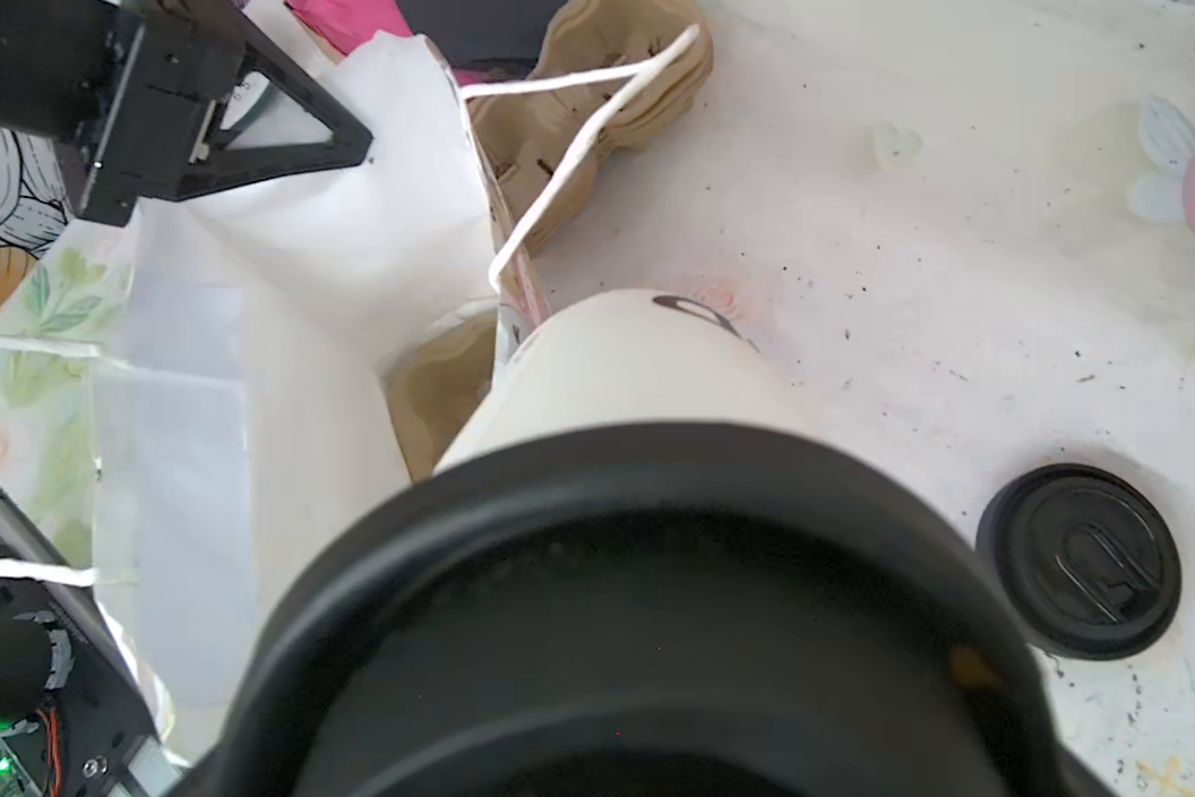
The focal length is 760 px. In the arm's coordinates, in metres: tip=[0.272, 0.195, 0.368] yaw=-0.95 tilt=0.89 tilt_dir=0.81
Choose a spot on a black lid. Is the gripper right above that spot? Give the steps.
Black lid: at (1077, 547)
Spot straight below the gripper: (778, 672)
Error right in the image ≈ 0.153 m
Error up in the image ≈ 0.053 m
Image right, in the arm's axes = (cos(yaw), sin(yaw)) = (cos(-0.95), sin(-0.95)) = (0.582, -0.813)
Image up, in the arm's axes = (-sin(yaw), cos(yaw)) = (0.813, 0.582)
Move = error right × image right + error up × image up = 0.153 × (0.582, -0.813) + 0.053 × (0.813, 0.582) = (0.132, -0.094) m
New position = tip + move = (0.272, 0.195) + (0.132, -0.094) = (0.404, 0.101) m
Length of the move = √(0.132² + (-0.094)²) = 0.162 m
Lined up (within 0.02 m)? 0.162 ≥ 0.02, so no
